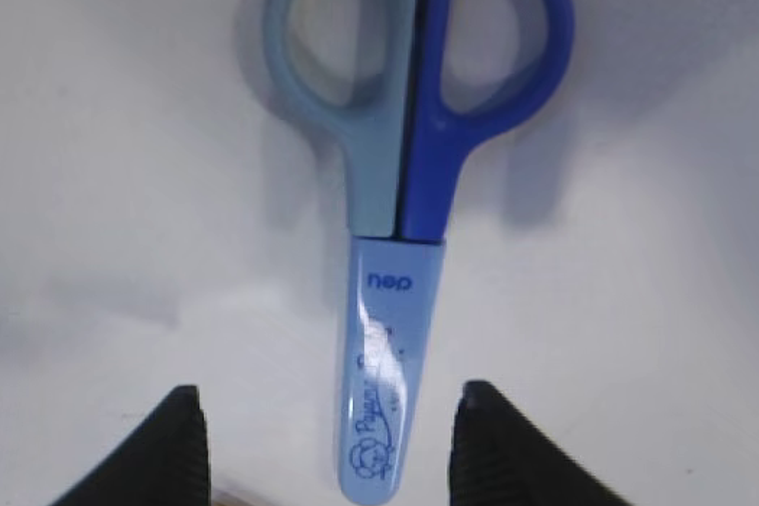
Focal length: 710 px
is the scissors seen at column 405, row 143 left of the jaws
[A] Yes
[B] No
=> B
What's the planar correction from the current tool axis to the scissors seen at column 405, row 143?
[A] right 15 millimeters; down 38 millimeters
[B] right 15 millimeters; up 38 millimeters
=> B
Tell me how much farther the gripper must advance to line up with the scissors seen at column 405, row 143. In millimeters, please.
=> 27 millimeters.
